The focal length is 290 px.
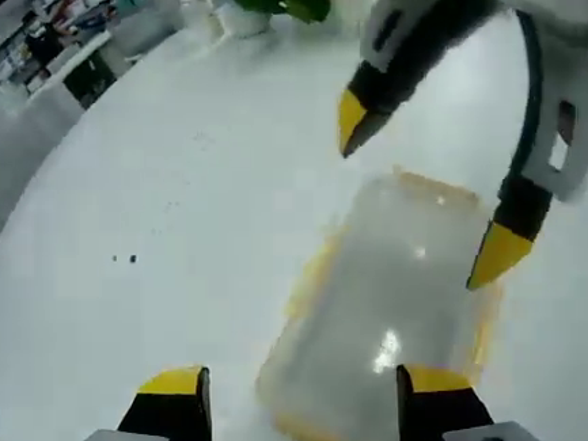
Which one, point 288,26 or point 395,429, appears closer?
point 395,429

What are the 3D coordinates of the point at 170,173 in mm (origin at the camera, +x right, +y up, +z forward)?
(-164, 64, 356)

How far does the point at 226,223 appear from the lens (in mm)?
289

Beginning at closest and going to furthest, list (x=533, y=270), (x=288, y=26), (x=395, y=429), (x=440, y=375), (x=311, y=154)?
(x=440, y=375), (x=395, y=429), (x=533, y=270), (x=311, y=154), (x=288, y=26)

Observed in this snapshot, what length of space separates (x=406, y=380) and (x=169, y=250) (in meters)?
0.27

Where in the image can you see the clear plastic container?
(390, 301)

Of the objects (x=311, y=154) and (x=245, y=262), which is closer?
(x=245, y=262)

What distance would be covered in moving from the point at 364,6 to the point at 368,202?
436mm

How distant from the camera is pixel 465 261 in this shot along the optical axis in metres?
0.21

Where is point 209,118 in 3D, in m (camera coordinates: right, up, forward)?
(-0.127, 0.154, 0.404)

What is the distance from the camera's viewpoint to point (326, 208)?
27.4 cm

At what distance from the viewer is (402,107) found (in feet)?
1.09

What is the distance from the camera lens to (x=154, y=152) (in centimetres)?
39.4

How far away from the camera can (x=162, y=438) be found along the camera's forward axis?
0.05 m

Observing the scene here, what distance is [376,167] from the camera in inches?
11.31

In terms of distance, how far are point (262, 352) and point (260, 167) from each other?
0.20 metres

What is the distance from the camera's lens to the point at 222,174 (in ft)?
1.08

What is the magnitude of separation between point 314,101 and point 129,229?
11.64 inches

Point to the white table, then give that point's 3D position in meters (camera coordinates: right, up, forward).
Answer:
(186, 179), at (-0.134, 0.051, 0.340)
